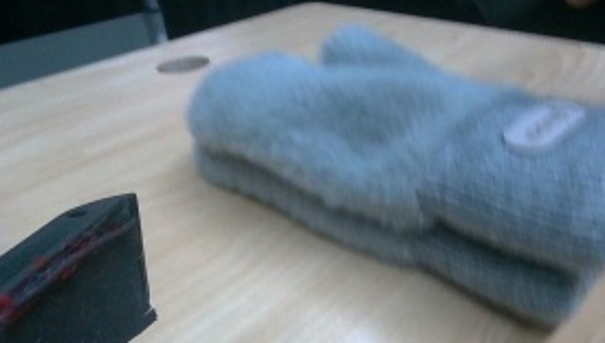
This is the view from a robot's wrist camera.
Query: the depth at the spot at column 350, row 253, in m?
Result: 0.209 m.
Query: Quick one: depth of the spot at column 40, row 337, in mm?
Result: 63 mm.
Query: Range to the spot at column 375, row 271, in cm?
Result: 19.8 cm.
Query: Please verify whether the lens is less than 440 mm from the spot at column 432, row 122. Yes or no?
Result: Yes.
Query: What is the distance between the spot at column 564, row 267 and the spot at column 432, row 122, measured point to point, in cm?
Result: 7.0 cm.
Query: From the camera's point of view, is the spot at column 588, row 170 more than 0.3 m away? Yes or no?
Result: No.
